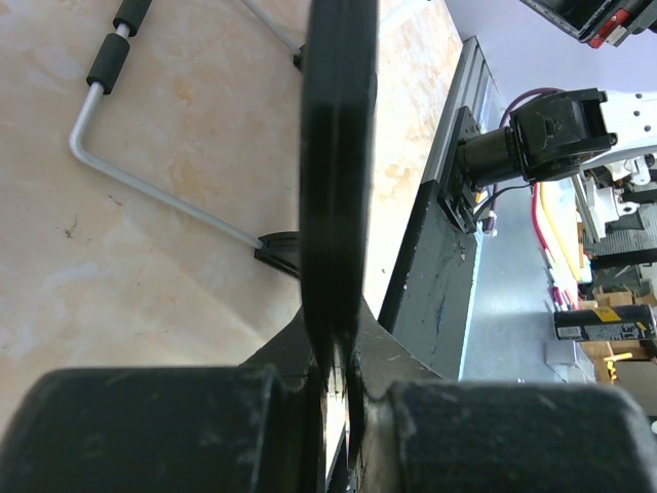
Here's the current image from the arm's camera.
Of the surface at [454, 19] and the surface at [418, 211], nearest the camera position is the surface at [418, 211].
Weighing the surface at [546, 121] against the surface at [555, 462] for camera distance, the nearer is the surface at [555, 462].
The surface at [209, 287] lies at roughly 20.3 cm from the camera.
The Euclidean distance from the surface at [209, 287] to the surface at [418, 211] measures 26.7 cm.
